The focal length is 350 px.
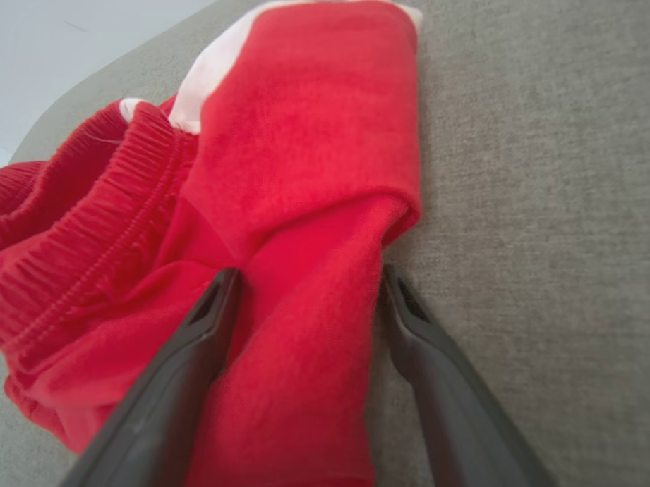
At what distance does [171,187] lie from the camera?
5.10 inches

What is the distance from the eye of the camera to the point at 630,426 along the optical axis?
6.8 centimetres

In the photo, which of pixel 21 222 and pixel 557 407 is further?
pixel 21 222

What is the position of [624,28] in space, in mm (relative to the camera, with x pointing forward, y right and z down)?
(104, 93, -67)

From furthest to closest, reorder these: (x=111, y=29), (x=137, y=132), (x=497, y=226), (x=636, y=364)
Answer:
1. (x=111, y=29)
2. (x=137, y=132)
3. (x=497, y=226)
4. (x=636, y=364)

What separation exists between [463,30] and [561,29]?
0.033m

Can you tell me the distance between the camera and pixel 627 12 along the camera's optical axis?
106 mm

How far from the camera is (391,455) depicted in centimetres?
8.7

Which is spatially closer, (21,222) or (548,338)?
(548,338)

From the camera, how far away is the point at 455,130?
4.34 inches

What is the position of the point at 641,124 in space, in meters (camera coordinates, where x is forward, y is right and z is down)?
(0.089, 0.083, -0.031)

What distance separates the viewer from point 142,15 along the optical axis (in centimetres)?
43.5

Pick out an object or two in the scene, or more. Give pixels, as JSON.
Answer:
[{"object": "garment", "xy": [293, 128]}]

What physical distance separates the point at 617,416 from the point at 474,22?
0.134 m

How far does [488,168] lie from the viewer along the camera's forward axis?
101mm

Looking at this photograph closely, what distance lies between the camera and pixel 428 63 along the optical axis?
0.421 ft

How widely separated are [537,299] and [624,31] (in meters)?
0.092
